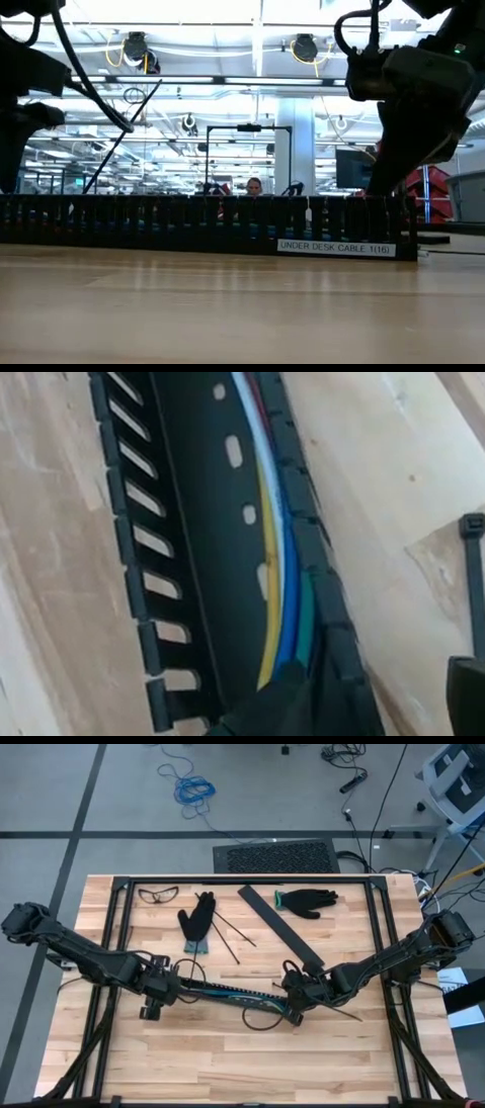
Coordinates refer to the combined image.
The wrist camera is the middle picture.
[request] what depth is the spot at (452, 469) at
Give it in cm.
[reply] 15.8 cm.
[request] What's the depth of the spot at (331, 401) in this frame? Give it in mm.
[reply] 178 mm.
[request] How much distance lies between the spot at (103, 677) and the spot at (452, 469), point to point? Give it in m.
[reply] 0.139 m.
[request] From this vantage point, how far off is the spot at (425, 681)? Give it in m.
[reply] 0.143 m.
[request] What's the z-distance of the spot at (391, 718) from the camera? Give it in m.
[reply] 0.144 m.
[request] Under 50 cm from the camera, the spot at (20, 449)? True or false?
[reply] True.
